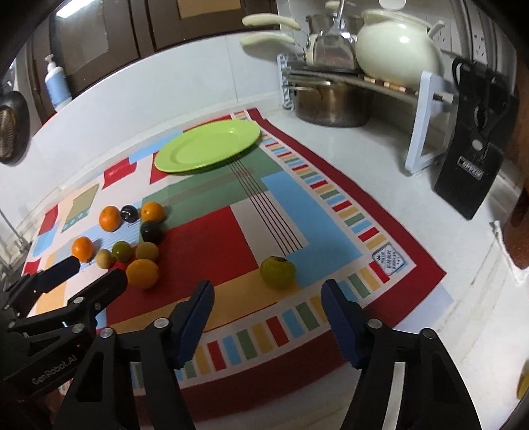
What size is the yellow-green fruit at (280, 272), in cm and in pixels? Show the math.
Physical span ≈ 2.9 cm
Edges: (260, 267), (294, 276)
Span in the image = √((294 − 260)² + (276 − 267)²) = 35 px
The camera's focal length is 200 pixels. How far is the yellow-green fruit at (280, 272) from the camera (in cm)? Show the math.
Depth = focal length × physical span / span in the image = 200 × 2.9 / 35 = 16.6 cm
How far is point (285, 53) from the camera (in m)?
0.37
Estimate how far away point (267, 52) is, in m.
0.38
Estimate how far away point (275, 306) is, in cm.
16.1
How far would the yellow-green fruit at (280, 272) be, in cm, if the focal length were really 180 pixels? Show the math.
Depth = focal length × physical span / span in the image = 180 × 2.9 / 35 = 14.9 cm
